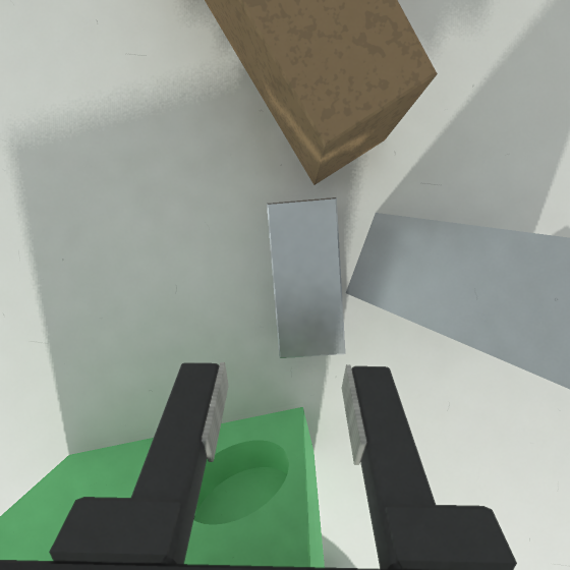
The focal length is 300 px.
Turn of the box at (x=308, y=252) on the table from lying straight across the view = 86 deg
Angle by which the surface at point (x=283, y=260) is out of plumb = 90 deg
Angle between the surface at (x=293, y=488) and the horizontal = 90 deg
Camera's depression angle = 83 deg
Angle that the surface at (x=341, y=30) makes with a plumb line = 90 deg
